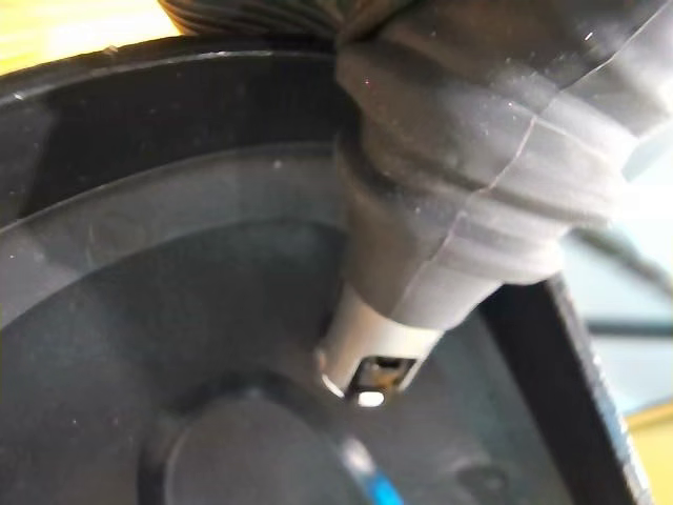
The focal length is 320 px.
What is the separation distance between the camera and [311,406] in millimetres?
84

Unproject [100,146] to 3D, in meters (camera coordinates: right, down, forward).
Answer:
(-0.053, -0.025, 0.068)

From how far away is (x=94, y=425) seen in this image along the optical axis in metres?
0.072

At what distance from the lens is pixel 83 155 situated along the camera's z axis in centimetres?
6.8

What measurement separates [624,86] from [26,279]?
12.6 centimetres

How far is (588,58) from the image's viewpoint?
52 millimetres

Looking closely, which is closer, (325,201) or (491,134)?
(491,134)

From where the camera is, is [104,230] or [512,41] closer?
[512,41]

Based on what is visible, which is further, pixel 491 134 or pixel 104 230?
pixel 104 230

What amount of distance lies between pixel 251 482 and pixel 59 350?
0.178ft

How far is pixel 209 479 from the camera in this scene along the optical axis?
0.243 ft

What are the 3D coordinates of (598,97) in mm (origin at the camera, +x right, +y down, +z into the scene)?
(45, -29, 56)

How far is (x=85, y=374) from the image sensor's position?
0.240 ft

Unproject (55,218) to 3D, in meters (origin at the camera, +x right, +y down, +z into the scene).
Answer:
(-0.070, -0.010, 0.075)

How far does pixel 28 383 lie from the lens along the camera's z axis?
68 millimetres

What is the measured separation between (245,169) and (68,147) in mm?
39

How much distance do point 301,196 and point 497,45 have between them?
0.060 metres

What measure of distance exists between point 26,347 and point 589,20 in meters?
0.125

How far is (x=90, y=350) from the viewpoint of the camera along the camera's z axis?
7.4 centimetres

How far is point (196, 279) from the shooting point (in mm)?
85
